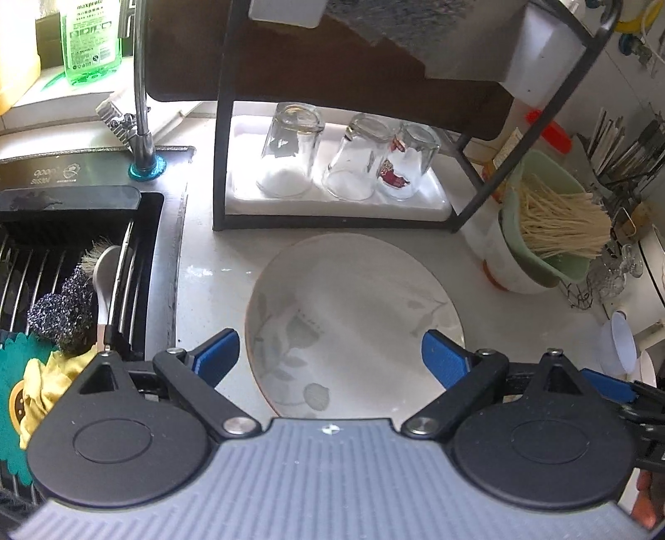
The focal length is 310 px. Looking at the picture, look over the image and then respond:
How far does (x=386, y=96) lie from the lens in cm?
26.6

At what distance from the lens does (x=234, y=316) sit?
240 mm

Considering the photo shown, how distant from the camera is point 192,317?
228 millimetres

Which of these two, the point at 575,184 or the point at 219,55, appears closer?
the point at 219,55

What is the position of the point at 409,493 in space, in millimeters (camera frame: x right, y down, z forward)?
(13, 39, 41)

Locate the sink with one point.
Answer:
(75, 258)

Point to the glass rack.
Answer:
[220,166]

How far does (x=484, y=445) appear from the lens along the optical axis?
1.94 inches

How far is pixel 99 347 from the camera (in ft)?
0.748

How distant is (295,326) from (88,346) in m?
0.217

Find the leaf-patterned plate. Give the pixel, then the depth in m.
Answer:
(353, 316), 0.272 m

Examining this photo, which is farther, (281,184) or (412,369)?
(281,184)

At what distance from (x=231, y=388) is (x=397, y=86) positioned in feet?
0.967

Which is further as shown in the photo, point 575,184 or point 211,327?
point 575,184

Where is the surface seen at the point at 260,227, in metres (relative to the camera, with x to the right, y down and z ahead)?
(-0.068, -0.032, 0.291)

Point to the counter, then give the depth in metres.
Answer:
[208, 266], 0.256 metres

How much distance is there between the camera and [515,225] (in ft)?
0.879

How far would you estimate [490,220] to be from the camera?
0.426 meters

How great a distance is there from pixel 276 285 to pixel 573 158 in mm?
578

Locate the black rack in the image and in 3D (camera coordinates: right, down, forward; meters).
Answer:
(220,137), at (-0.074, -0.083, 0.189)

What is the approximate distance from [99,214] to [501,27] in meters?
0.396

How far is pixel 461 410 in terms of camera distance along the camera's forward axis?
0.065m
